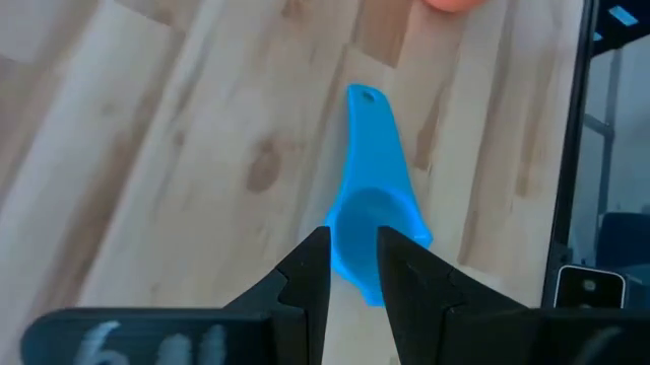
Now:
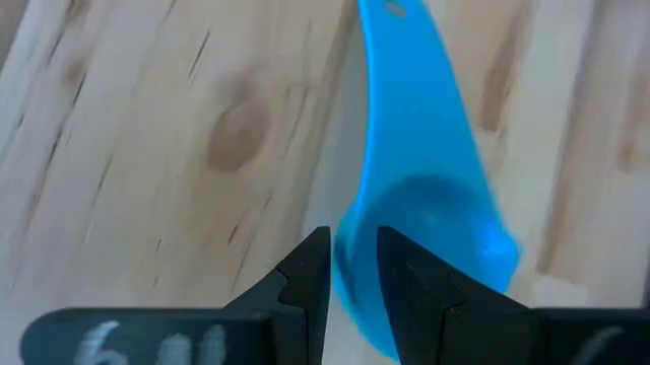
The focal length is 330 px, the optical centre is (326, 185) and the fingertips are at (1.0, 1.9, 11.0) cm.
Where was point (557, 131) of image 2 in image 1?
[469, 169]
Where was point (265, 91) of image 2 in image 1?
[280, 146]
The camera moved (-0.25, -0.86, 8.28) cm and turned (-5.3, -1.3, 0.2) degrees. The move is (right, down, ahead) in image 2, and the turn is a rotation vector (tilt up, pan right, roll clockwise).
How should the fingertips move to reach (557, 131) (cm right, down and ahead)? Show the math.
Match in image 1: (469, 169)
Lens distortion: small
With the camera's turn undone = (469, 169) rotated by (5.3, 1.3, -0.2) degrees = (479, 137)
Parallax in x = 479 − 557 = -78 px
Pixels from centre = 479 − 326 = 153 px
Depth = (focal length × move right − pixels from centre × move ahead) ÷ parallax = (330 × (-0.25) − 153 × 8.28) ÷ (-78) = (-82.5 − 1266.84) ÷ (-78) = -1349.34 ÷ (-78) = 17.3 cm
Right of the camera = (x − centre x) × depth ÷ focal length = (557 − 326) × 17.3 ÷ 330 = 12.1 cm
Down from the camera = (y − centre y) × depth ÷ focal length = (131 − 185) × 17.3 ÷ 330 = -2.8 cm
Offset = (right, down, depth) − fingertips = (12.1, -2.8, 17.3) − (1.0, 1.9, 11.0) = (11.1, -4.7, 6.3) cm
Is that point where the fingertips would close? no
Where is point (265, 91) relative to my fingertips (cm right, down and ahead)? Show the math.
Match in image 1: (280, 146)
Lens distortion: small
With the camera's turn undone = (280, 146) rotated by (5.3, 1.3, -0.2) degrees = (287, 115)
Parallax in y = 115 − 91 = 24 px
Pixels from centre = 115 − 185 = -70 px
Depth = (focal length × move down − pixels from centre × move ahead) ÷ parallax = (330 × (-0.86) − (-70) × 8.28) ÷ 24 = (-283.8 − (-579.6)) ÷ 24 = 295.8 ÷ 24 = 12.3 cm
Right of the camera = (x − centre x) × depth ÷ focal length = (265 − 326) × 12.3 ÷ 330 = -2.3 cm
Down from the camera = (y − centre y) × depth ÷ focal length = (91 − 185) × 12.3 ÷ 330 = -3.5 cm
Offset = (right, down, depth) − fingertips = (-2.3, -3.5, 12.3) − (1.0, 1.9, 11.0) = (-3.3, -5.4, 1.3) cm
Is that point where the fingertips would close? no
